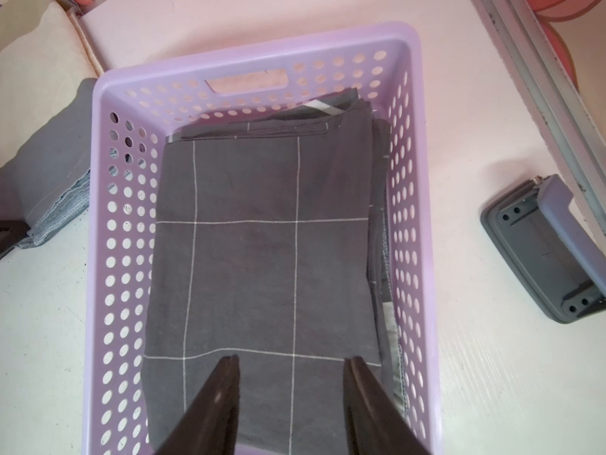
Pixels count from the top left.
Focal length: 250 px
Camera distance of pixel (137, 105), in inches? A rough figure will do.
Around 9 inches.
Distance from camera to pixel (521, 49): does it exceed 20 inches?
Nope.
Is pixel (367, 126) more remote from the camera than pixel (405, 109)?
Yep.
